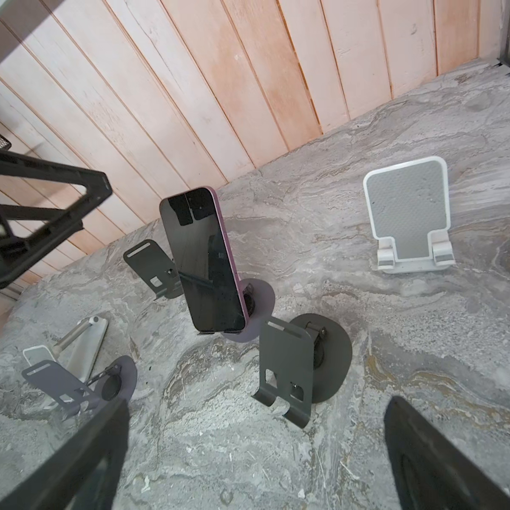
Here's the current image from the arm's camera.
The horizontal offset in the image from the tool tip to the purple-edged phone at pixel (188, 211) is 65 mm left.
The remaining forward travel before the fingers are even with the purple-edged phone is 215 mm.
